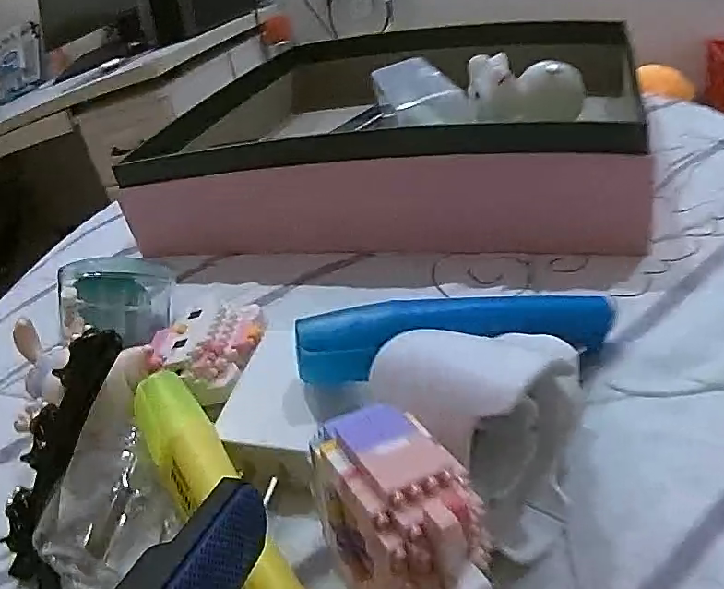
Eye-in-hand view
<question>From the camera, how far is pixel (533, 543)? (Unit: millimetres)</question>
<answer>I'd estimate 129 millimetres.</answer>
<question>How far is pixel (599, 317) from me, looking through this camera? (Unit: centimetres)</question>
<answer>Pixel (599, 317) sits about 17.3 centimetres away.</answer>
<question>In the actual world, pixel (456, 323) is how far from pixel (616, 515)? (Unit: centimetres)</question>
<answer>Around 7.1 centimetres, point to point.</answer>
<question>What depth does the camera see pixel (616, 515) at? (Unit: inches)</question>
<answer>Its depth is about 5.0 inches.</answer>
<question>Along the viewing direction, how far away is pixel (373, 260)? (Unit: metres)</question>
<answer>It's about 0.258 metres away.</answer>
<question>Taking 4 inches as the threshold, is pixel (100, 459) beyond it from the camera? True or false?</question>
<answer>True</answer>
